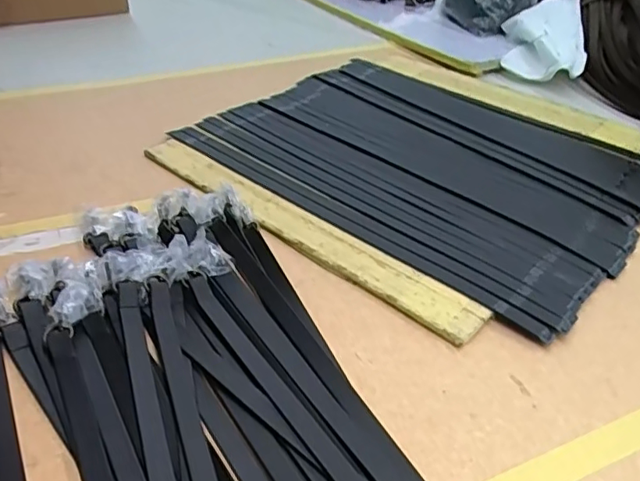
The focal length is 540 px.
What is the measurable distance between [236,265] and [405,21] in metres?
0.989

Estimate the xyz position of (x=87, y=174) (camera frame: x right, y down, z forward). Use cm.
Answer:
(-26.6, -7.5, 62.2)

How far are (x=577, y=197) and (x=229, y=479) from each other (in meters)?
0.479

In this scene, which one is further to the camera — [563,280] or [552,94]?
[552,94]

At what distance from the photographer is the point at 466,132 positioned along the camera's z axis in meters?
0.739

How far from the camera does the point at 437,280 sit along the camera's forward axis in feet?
1.641

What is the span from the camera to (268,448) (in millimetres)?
359

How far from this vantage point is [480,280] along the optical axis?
495 millimetres

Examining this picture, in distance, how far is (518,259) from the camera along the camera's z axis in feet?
1.715

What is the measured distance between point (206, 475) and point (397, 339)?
187 mm

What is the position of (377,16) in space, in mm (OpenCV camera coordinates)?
(134, -523, 1273)

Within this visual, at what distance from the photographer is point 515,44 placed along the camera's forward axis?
101.4cm

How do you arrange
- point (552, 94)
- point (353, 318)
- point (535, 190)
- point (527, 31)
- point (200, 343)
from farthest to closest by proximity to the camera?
point (527, 31), point (552, 94), point (535, 190), point (353, 318), point (200, 343)

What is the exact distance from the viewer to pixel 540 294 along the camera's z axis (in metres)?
0.487

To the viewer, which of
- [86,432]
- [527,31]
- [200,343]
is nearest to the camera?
[86,432]

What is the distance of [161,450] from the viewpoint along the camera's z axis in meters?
0.353

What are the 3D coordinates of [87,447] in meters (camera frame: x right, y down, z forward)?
(-0.150, 0.133, 0.351)

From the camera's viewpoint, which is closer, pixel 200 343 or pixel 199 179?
pixel 200 343

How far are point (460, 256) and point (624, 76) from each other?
567 mm

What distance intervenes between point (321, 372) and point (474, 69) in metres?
0.719

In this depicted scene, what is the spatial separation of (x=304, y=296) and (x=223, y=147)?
0.889 feet

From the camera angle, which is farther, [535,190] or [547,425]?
[535,190]

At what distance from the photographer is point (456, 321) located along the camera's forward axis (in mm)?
461
